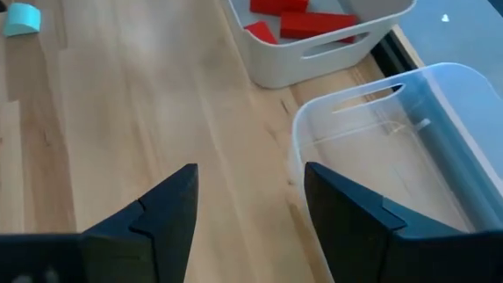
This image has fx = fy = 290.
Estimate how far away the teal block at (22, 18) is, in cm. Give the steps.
Physical size ≈ 3.5 cm
Edges: (21, 34), (24, 3)
Size in pixels = sqrt((24 - 21)^2 + (34 - 3)^2) = 31 px
Distance = focal length * physical size / size in pixels = 290 * 3.5 / 31 = 32.7 cm
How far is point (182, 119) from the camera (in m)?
0.28
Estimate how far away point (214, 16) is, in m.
0.32
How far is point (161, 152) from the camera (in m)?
0.27
